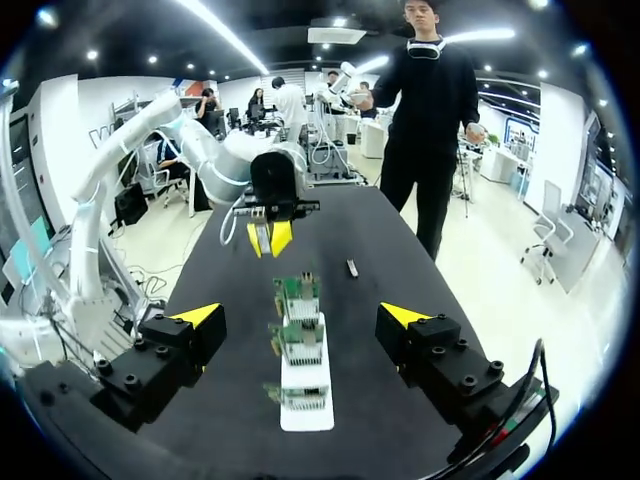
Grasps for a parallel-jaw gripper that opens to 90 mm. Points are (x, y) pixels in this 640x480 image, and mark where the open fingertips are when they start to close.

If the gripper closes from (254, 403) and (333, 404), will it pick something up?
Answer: No

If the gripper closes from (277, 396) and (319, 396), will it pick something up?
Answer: No

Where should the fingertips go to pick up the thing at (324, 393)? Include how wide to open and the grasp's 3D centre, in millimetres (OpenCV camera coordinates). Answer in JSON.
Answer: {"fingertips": [[298, 375], [300, 411]], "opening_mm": 45, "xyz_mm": [-10, 174, 182]}

